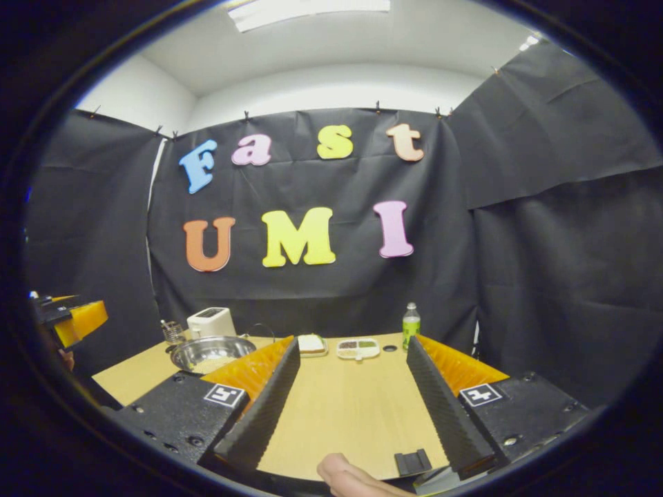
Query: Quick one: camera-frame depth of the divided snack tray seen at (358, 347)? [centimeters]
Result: 75.0cm
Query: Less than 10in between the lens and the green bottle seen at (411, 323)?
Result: nope
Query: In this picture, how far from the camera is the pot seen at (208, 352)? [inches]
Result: 22.5in
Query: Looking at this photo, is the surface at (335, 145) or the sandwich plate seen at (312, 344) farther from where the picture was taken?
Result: the surface at (335, 145)
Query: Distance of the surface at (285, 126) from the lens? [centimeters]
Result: 108.9cm
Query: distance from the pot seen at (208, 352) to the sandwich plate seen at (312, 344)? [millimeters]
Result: 388mm
